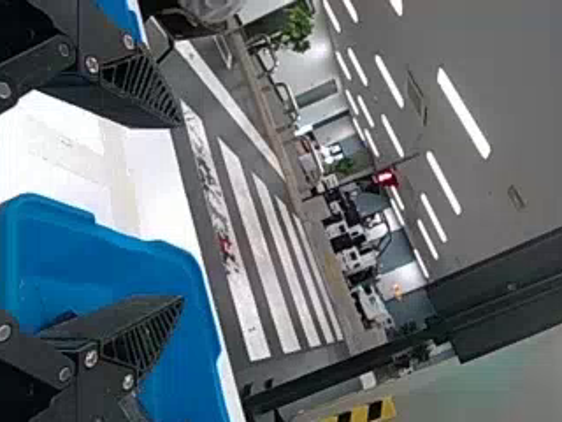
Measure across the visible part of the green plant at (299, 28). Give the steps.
Actual size: about 56.2 cm
Endpoints: (283, 25), (311, 31)
Size in the image = sqrt((311 - 283)^2 + (31 - 25)^2) = 29 px
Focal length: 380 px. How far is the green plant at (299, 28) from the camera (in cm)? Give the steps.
Depth = focal length * actual size / size in the image = 380 * 56.2 / 29 = 736.4 cm
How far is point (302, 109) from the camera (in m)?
8.206
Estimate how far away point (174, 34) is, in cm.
234.6
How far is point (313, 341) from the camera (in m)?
4.307
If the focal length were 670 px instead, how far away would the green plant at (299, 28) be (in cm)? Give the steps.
Depth = focal length * actual size / size in the image = 670 * 56.2 / 29 = 1298.4 cm
